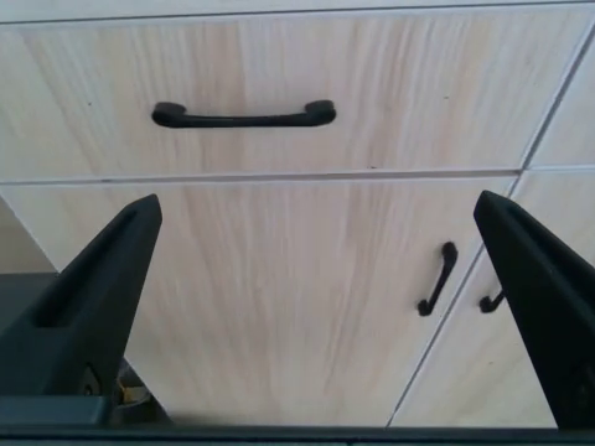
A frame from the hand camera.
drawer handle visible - 1
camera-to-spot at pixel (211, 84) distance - 28.1 centimetres
